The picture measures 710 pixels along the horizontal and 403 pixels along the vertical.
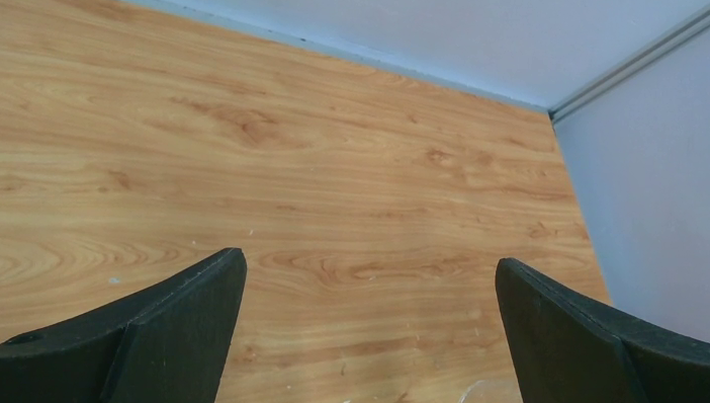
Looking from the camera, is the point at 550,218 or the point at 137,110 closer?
the point at 137,110

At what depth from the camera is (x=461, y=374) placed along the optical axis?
57.2 cm

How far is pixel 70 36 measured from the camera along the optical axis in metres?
0.49

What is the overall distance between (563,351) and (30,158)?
493 mm

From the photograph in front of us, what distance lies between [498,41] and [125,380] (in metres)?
0.79

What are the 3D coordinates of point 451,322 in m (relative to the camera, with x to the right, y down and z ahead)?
(0.134, 0.167, 0.596)

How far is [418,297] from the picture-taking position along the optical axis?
58.6 centimetres

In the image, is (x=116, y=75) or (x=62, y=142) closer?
(x=62, y=142)

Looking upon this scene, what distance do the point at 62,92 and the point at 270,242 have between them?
268 millimetres

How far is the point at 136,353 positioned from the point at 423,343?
1.702 feet

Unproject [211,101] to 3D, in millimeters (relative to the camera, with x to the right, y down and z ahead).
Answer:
(-177, -123, 548)

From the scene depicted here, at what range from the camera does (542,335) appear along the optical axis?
105 mm

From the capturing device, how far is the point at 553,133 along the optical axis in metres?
0.93

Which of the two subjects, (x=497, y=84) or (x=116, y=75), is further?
(x=497, y=84)

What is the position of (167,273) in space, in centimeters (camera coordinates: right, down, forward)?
(-18.9, 7.3, 44.5)

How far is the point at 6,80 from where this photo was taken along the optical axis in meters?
0.44

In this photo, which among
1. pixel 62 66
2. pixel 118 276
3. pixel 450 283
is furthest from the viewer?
pixel 450 283

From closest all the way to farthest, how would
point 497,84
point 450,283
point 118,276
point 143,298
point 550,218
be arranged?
point 143,298
point 118,276
point 450,283
point 550,218
point 497,84

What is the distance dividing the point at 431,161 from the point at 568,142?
45.7 centimetres

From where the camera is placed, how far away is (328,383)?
48.1 centimetres

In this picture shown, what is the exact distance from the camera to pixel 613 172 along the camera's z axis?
2.888ft

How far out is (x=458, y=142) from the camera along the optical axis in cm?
75.6

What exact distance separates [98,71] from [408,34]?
447 mm
